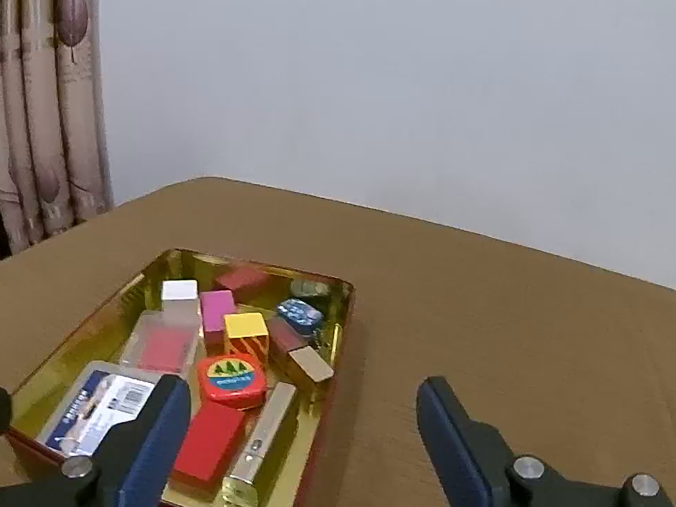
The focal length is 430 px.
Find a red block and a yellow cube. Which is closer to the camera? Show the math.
Red block: at (214, 436), depth ≈ 23.2 cm
Yellow cube: at (245, 329), depth ≈ 30.8 cm
Depths: 23.2 < 30.8
Closer to the camera: red block
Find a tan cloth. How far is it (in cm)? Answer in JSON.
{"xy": [609, 376], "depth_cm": 31.1}
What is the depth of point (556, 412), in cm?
28.2
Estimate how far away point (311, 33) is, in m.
0.597
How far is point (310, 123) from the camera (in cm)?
66.0
